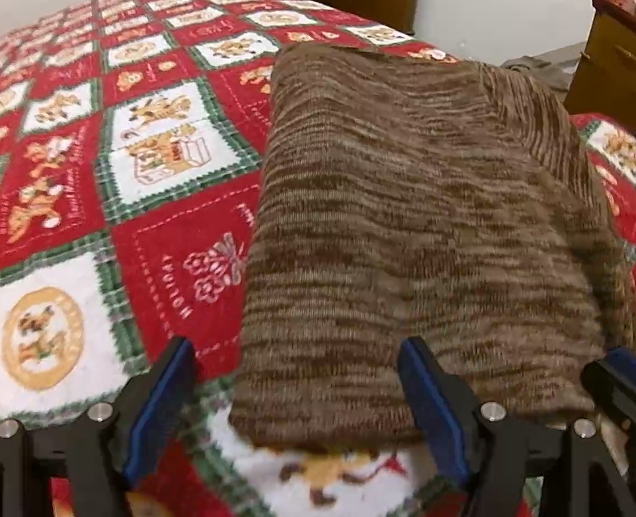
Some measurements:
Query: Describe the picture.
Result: A folded brown knitted garment lies on a bed with a red and white patterned cover, with black and blue gripper fingers in the foreground.
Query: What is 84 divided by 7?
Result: 84 divided by 7 is 12.
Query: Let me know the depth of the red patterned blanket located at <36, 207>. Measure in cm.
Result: About 15.7 centimetres.
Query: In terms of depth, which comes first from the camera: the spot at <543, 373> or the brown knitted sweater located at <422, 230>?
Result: The spot at <543, 373>.
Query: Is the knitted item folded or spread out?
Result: folded
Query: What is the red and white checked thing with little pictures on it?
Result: a patterned bed cover
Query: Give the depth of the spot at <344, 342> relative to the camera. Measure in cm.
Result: About 11.1 centimetres.
